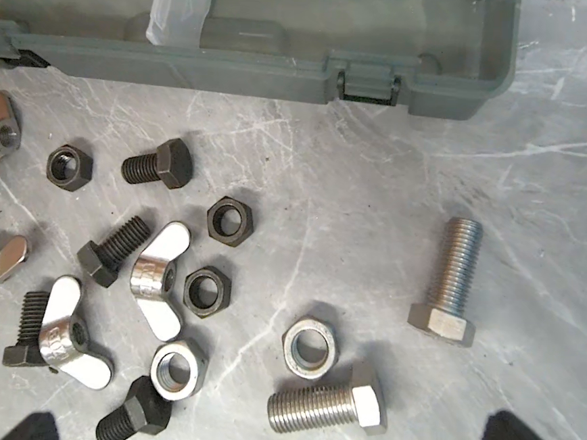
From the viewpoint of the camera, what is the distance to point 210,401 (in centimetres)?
22.5

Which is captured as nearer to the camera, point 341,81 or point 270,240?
point 341,81

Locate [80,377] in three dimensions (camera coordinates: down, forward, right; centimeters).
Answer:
(7.3, 23.0, -10.8)

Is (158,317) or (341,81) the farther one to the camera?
(158,317)

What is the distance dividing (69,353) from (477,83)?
0.217 meters

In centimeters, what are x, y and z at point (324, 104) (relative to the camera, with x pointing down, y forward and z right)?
(-5.7, 23.2, 1.5)

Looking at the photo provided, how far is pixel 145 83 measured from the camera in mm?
248

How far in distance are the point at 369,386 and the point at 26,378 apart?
0.583 feet

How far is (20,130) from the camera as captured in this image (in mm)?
256

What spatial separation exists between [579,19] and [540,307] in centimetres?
13.1

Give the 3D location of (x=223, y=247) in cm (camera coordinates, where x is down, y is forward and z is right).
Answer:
(1.2, 23.2, -3.7)

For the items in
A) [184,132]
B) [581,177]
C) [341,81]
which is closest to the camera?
[341,81]

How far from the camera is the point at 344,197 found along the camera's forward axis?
8.90 inches

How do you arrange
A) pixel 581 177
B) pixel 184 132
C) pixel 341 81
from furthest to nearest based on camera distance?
pixel 184 132 > pixel 581 177 > pixel 341 81

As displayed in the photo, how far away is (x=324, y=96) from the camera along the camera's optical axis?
21.5cm

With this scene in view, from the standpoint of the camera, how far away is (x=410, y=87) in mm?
183

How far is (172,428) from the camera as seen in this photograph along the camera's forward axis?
0.226 m

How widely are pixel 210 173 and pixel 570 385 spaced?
0.609ft

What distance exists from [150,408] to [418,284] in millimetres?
133

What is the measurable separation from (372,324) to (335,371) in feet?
0.086

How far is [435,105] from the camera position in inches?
8.13

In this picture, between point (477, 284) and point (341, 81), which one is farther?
point (477, 284)

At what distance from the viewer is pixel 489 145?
0.220m
